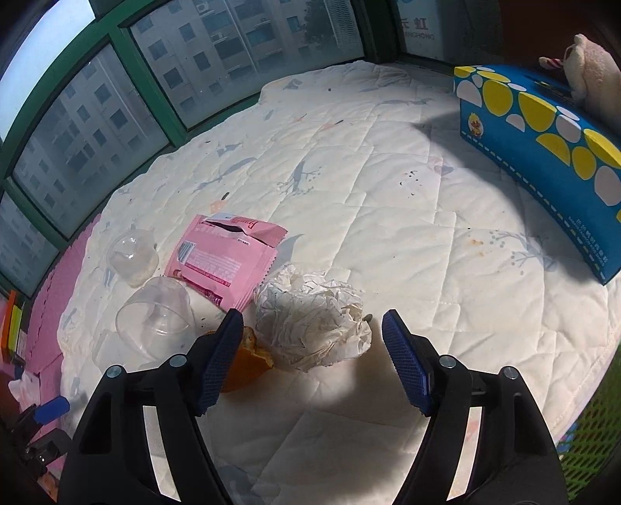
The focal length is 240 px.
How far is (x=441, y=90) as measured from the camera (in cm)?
29.4

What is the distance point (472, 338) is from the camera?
0.107 meters

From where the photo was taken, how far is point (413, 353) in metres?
0.076

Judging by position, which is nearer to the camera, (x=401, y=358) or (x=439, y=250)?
(x=401, y=358)

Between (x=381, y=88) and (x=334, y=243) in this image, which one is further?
(x=381, y=88)

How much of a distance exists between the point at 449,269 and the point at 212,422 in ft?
0.618

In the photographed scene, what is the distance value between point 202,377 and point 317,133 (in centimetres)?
30.4

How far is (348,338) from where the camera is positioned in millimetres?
103

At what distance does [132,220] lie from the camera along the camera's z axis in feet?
1.122

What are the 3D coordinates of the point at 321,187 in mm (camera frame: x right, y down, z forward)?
(8, -60, 221)

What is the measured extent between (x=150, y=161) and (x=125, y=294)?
0.456 meters

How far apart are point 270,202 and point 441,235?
0.159 metres

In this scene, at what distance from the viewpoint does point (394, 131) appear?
9.65 inches

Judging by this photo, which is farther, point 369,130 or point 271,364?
point 369,130

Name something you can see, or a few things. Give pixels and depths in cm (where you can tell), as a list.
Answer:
- crumpled white paper ball (313, 321): 10.1 cm
- plush toy (585, 70)
- orange peel (248, 361): 12.5 cm
- green mesh basket (594, 438)
- blue tissue box (543, 147)

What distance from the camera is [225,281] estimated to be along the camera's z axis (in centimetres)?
16.5

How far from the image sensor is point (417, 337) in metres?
0.087

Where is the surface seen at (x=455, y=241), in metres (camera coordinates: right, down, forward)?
(0.100, -0.007, 0.146)
